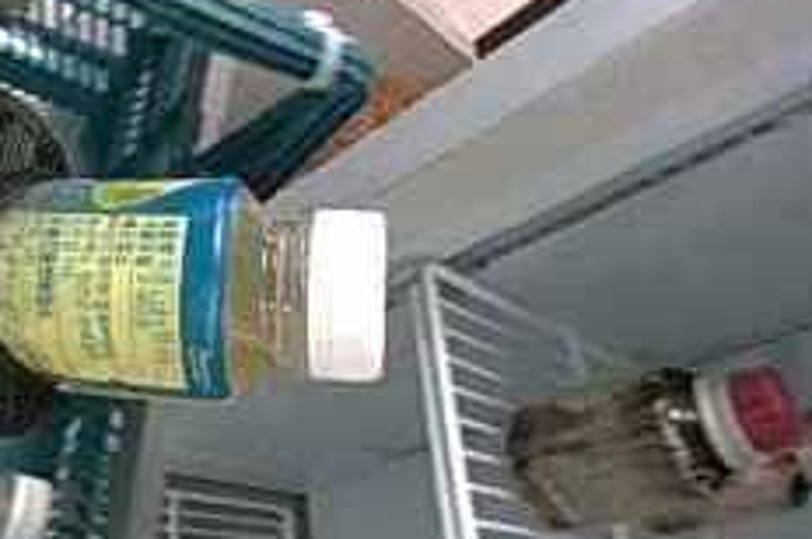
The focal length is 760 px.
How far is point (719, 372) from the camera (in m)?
0.589
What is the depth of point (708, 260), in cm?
45.9
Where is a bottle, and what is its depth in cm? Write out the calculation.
Position in the image: (148, 295)
Endpoints: (26, 190), (26, 362)
Size in the image = 362 − 190 = 172 px
Actual size ≈ 4.2 cm
Distance from the camera = focal length × actual size / size in the image = 760 × 4.2 / 172 = 18.6 cm
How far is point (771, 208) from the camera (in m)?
0.410
